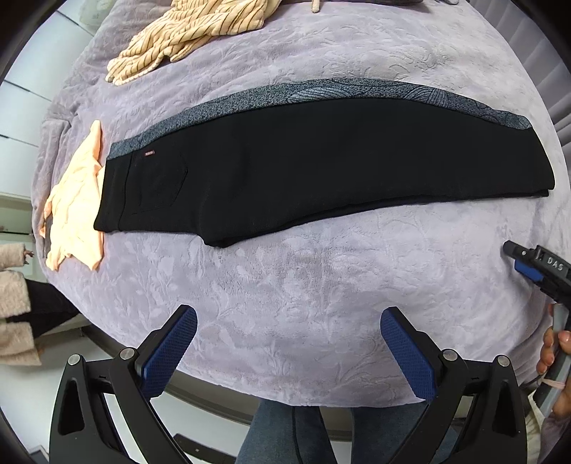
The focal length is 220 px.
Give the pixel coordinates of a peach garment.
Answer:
(74, 213)

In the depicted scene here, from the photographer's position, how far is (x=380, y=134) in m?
0.226

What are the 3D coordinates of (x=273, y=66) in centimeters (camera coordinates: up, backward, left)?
(27.6, -26.2, 1.9)

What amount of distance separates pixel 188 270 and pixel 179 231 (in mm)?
57

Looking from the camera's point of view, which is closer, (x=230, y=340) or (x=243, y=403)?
(x=230, y=340)

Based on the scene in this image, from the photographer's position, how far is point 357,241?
0.743 ft

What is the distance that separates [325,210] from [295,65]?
0.230 m

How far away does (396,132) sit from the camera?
0.727 feet

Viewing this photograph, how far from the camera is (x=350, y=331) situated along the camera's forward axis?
219mm

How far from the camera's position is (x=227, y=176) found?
0.879ft

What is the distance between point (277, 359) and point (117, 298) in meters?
0.317

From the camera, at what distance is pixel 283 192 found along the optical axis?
246 millimetres

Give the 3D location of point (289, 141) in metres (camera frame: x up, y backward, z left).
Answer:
(0.125, -0.252, -0.005)

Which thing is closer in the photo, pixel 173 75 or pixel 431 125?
pixel 431 125

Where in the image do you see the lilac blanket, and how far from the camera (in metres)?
[303, 278], 0.234 metres

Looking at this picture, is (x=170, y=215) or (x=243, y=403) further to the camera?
(x=243, y=403)

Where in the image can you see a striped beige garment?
(186, 32)

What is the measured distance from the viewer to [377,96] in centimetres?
22.6

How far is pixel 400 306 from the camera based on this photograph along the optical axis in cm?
20.8

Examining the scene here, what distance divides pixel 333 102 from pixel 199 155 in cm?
20.1
